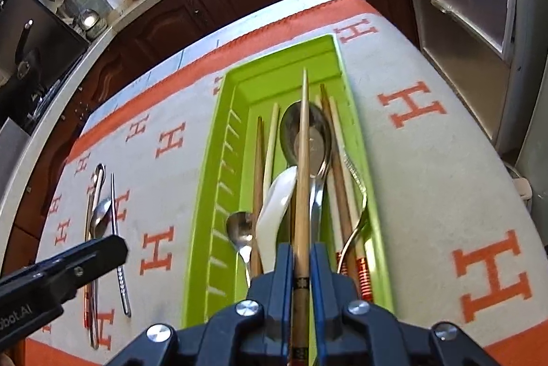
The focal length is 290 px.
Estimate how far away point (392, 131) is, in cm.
21.5
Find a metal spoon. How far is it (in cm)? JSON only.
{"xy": [321, 133], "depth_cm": 21.0}
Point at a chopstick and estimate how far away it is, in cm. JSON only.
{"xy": [299, 318], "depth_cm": 10.4}
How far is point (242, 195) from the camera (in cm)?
23.3
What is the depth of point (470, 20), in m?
0.554
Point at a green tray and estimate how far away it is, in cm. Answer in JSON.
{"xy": [250, 88], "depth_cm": 28.4}
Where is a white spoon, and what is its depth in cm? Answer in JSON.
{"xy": [281, 190], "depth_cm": 18.6}
